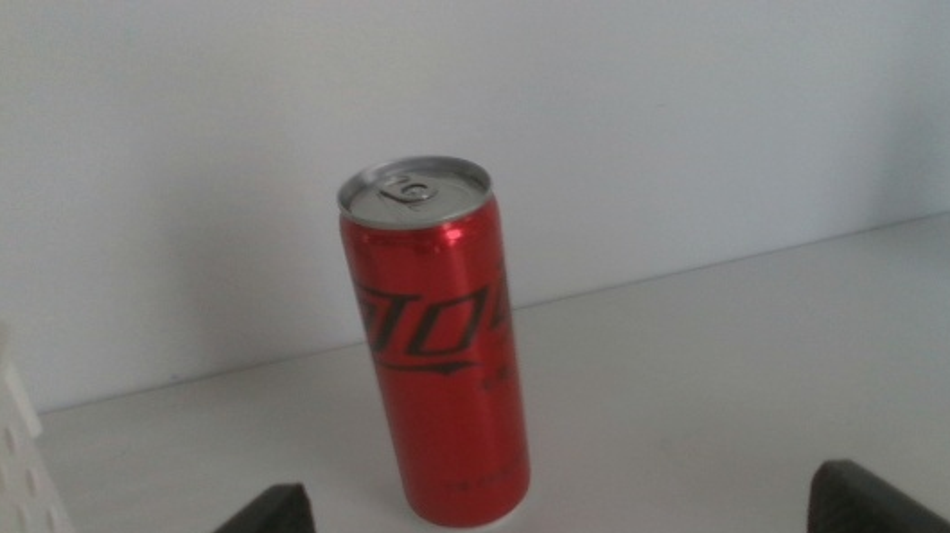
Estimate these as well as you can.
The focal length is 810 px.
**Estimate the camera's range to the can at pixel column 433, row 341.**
about 28 cm

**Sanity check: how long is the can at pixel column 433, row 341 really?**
about 15 cm

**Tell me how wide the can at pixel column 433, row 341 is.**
about 5 cm

